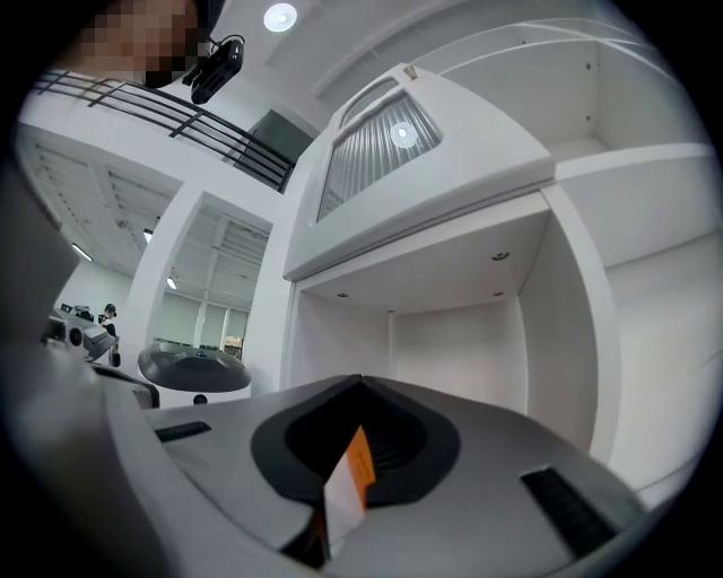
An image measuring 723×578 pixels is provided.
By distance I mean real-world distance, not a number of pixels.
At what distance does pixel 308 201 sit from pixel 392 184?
17.2cm

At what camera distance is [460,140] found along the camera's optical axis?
0.10m

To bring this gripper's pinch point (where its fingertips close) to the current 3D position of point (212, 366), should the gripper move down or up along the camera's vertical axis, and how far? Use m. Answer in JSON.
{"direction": "down", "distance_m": 0.252}

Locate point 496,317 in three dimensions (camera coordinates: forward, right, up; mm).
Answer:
(234, 218, -49)

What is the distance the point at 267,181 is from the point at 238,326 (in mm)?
5479

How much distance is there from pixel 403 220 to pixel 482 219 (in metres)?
0.06

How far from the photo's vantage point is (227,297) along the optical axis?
415.7 centimetres

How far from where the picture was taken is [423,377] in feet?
0.94

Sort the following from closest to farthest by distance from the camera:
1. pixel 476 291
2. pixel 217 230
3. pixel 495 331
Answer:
pixel 476 291 < pixel 495 331 < pixel 217 230

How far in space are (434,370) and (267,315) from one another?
997mm

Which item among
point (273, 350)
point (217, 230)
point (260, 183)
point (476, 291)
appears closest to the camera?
point (476, 291)

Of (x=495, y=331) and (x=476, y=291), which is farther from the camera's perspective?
(x=495, y=331)

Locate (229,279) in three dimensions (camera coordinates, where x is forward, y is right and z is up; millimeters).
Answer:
(3117, -2824, 173)

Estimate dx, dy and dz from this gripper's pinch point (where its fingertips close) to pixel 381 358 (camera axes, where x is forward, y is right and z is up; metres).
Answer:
(0.208, 0.044, -0.084)

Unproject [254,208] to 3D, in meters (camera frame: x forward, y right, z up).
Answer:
(1.487, -1.097, 0.812)

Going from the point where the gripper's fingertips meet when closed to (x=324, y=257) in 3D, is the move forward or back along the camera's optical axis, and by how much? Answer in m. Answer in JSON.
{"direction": "forward", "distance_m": 0.074}

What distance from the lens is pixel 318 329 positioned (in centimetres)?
22.7

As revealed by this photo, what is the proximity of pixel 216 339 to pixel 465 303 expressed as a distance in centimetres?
685.9

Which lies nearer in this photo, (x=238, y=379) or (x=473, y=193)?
(x=473, y=193)

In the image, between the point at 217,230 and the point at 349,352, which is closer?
the point at 349,352

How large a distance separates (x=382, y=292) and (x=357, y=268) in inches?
2.79

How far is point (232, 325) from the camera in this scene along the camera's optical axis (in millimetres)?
5176

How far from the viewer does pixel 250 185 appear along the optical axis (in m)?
1.47

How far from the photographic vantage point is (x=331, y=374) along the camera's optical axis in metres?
0.23

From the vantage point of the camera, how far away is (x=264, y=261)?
1399mm

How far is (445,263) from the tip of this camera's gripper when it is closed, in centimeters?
11.4

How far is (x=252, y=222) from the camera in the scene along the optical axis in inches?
63.08
